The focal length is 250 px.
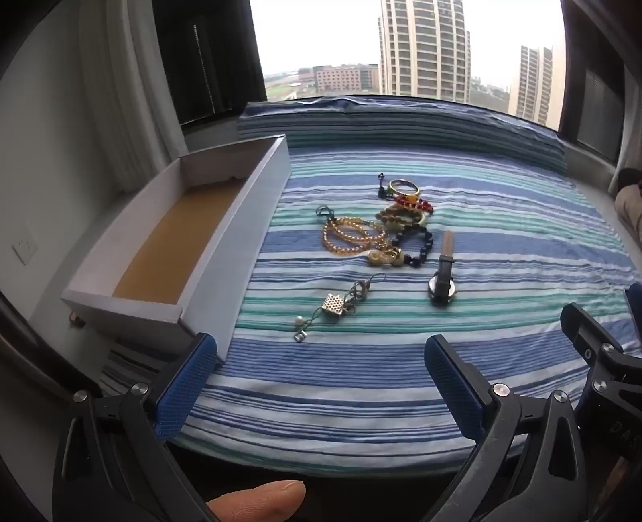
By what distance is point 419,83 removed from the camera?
654 millimetres

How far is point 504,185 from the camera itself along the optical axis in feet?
1.54

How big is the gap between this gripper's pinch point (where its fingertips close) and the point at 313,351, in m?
0.15

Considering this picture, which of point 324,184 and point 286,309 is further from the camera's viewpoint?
point 324,184

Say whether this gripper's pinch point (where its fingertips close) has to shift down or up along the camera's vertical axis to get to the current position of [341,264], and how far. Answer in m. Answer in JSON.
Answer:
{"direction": "up", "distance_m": 0.035}

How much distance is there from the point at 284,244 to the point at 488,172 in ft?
1.85

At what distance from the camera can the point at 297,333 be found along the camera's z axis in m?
0.28

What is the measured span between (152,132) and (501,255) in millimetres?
992

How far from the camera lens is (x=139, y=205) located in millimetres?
428

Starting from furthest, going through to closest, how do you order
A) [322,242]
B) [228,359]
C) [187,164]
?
[187,164] → [322,242] → [228,359]

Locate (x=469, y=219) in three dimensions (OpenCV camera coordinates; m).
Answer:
(0.278, -0.083, 0.394)

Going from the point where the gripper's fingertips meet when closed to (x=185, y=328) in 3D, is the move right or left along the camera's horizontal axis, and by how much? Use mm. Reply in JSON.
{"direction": "left", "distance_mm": 124}

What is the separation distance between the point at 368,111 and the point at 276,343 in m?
0.66

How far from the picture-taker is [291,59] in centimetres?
64.0

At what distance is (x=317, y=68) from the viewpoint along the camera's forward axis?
66.2 cm

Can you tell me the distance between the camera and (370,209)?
1.430 ft

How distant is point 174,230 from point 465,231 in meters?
0.57

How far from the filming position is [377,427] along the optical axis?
19.9cm

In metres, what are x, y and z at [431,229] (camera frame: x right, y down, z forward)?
(0.187, -0.059, 0.382)

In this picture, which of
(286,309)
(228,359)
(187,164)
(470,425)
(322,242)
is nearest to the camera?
(470,425)

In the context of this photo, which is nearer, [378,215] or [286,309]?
[286,309]

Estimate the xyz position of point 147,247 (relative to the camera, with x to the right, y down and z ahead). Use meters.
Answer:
(-0.369, -0.036, 0.440)

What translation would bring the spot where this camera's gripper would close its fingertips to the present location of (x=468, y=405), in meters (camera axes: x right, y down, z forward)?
(0.051, 0.013, -0.067)

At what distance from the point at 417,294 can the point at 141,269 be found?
488 millimetres

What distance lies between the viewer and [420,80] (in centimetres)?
64.3

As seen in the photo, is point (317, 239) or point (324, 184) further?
point (324, 184)

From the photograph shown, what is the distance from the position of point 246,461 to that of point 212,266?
0.21 meters
